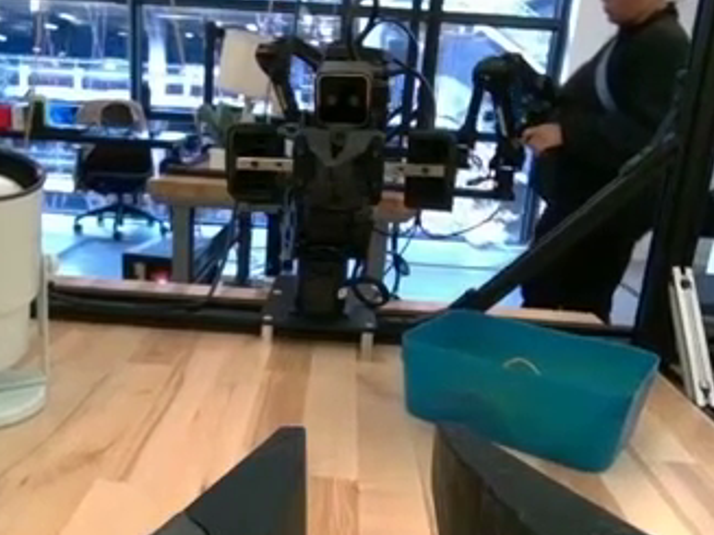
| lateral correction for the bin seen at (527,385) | right |
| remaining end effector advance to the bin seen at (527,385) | 38.7 centimetres |
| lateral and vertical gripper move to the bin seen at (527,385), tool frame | right 14.9 centimetres and down 16.0 centimetres |
